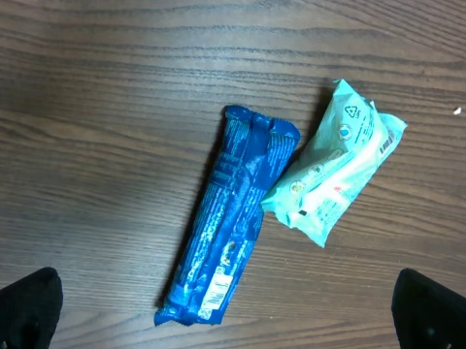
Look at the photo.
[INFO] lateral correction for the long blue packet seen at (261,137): 29 millimetres to the right
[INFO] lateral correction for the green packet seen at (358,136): 101 millimetres to the right
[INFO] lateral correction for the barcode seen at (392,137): 136 millimetres to the right
